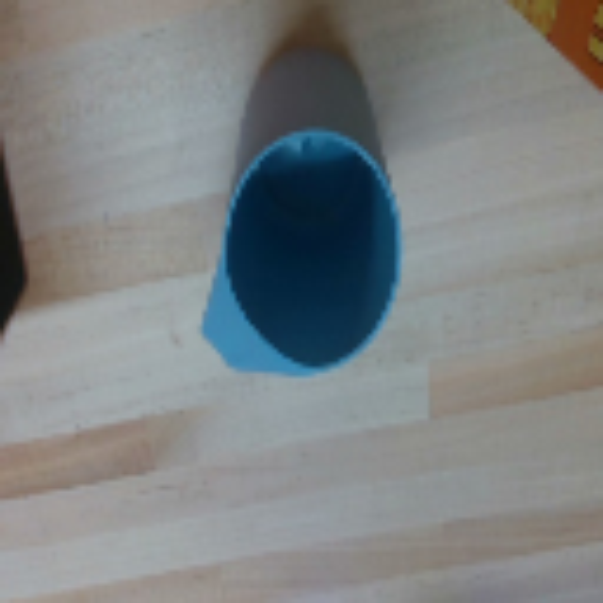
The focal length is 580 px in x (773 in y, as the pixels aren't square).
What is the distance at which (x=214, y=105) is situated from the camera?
0.324 meters

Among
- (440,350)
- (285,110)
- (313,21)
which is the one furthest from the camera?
(440,350)

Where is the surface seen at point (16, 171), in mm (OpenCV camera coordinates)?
(-164, -55, 337)

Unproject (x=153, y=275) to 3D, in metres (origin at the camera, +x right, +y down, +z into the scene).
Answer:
(-0.092, -0.011, 0.361)

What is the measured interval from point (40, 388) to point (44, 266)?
2.77 inches

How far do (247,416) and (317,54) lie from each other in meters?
0.190

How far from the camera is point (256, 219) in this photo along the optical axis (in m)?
0.321

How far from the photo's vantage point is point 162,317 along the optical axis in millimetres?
372

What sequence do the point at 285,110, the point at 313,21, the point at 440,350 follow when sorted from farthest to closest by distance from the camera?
1. the point at 440,350
2. the point at 313,21
3. the point at 285,110

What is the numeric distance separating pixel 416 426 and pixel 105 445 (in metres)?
0.217

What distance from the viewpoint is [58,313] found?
37.1 cm

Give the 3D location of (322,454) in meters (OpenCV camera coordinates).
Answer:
(0.014, 0.082, 0.413)

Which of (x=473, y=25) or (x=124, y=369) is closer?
(x=473, y=25)

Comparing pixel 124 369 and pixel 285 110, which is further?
pixel 124 369

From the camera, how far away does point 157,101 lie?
323 millimetres

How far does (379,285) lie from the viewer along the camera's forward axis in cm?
27.0

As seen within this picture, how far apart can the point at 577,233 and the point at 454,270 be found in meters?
0.073

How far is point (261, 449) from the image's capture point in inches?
16.18

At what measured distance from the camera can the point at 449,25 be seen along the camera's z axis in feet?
1.012

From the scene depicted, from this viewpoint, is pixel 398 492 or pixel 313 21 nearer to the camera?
pixel 313 21

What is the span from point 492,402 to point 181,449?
21.6 cm

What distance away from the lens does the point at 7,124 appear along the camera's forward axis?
1.073ft
